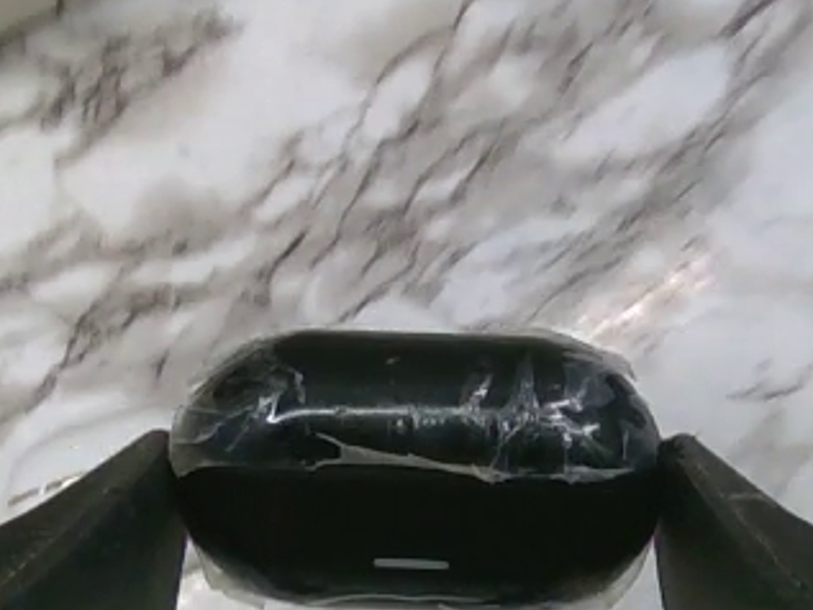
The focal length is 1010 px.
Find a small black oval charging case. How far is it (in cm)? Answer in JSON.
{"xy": [370, 470], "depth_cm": 12.8}
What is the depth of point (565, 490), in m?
0.127
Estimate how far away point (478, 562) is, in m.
0.130
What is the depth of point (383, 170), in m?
0.315
